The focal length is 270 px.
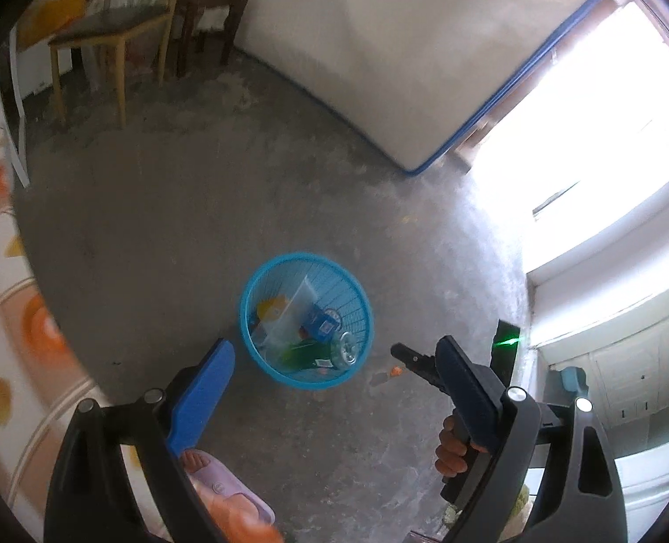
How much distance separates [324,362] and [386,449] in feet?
1.349

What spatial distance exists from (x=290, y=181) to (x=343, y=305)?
1.684 ft

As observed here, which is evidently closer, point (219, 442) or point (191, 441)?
point (191, 441)

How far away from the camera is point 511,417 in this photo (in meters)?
0.062

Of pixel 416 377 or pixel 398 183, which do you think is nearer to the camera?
pixel 416 377

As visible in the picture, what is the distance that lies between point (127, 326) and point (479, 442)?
27.42 inches

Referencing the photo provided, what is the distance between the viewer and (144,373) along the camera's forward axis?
474mm

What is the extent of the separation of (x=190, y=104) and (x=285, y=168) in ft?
1.722

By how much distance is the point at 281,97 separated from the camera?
1054 mm

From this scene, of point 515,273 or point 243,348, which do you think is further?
point 515,273

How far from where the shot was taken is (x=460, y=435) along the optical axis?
23.3cm

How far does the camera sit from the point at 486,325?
1008 mm

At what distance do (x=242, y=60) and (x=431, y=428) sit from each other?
189.1cm

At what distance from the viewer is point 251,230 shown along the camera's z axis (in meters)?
0.739

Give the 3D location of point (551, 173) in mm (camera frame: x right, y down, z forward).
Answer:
(2104, -946, 1858)

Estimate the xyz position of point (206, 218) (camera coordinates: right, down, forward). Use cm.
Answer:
(-36.1, -14.8, 69.2)

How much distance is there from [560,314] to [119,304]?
6.079 feet

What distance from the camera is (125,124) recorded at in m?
0.666

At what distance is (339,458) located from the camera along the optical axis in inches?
22.56

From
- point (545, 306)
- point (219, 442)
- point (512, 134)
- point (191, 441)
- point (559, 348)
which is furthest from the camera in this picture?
point (512, 134)

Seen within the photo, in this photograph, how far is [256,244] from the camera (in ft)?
2.391

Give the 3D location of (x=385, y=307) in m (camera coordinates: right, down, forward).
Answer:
(0.157, 0.113, 0.820)

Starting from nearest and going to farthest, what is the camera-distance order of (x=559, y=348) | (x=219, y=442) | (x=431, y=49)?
(x=219, y=442) → (x=431, y=49) → (x=559, y=348)
